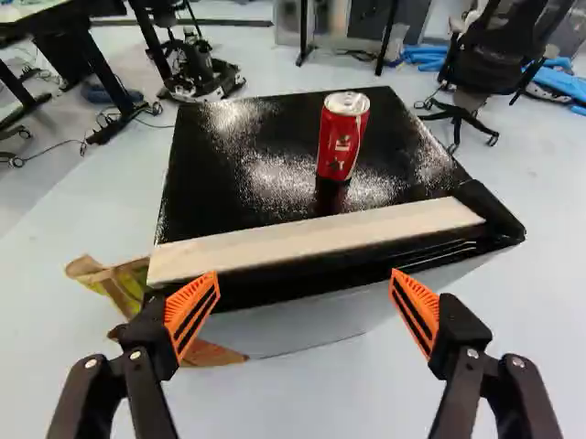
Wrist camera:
Quick check: width of the red can at (346,109)?
a. 0.05 meters
b. 0.09 meters
Answer:
a.
From the image, estimate how long the pale strip at (279,242) really is.
a. 0.10 meters
b. 0.21 meters
c. 0.42 meters
Answer:
c.
What distance is the red can at (346,109) from the camera at?
a. 0.17 meters
b. 0.12 meters
c. 0.25 meters
d. 0.36 meters
Answer:
c.
